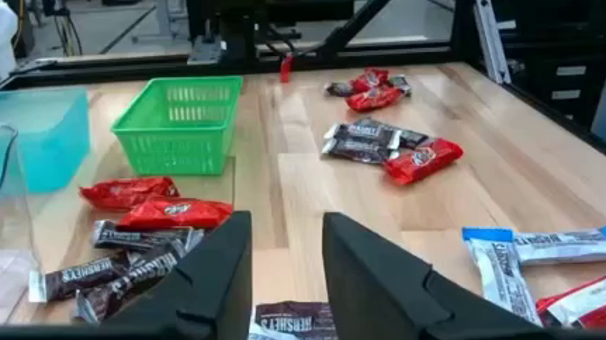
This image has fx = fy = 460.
Would pulling the green basket at (189,145) to the right bring it closer to the centre of the photo? Answer: Yes.
Should the operator aim the camera further left or right to push the green basket at (189,145) out of the frame sooner? Answer: Right.
